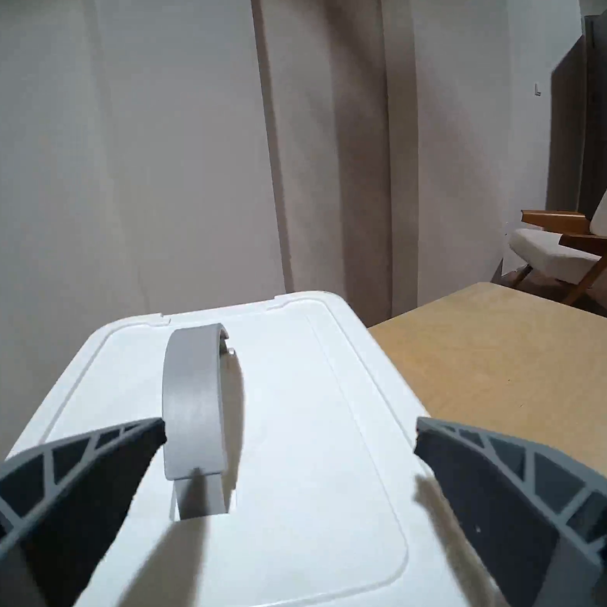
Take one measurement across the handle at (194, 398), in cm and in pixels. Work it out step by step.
Physical size ≈ 9.2 cm
Endpoints: (193, 327), (197, 517)
Apparent size = √((197 - 193)² + (517 - 327)²) = 190 px
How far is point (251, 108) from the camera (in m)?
1.247
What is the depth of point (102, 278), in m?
1.293
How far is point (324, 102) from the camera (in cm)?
161.4
